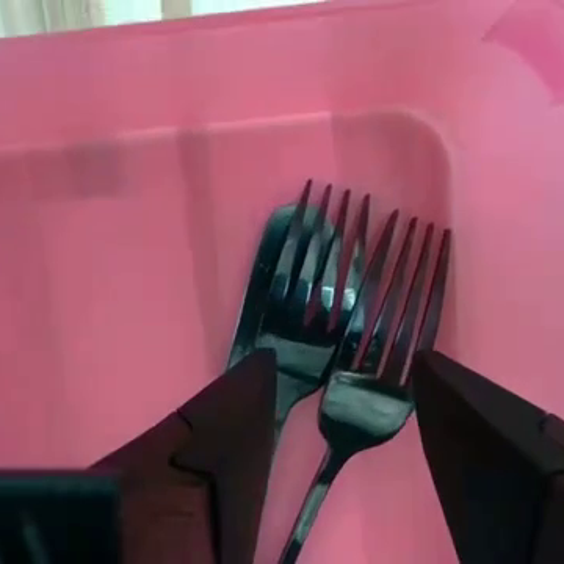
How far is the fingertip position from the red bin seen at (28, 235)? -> 100 mm
